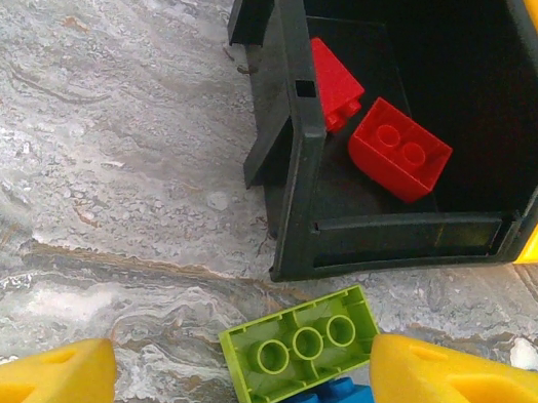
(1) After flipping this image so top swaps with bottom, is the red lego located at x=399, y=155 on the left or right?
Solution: right
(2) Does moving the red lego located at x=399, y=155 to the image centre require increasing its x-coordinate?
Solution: no
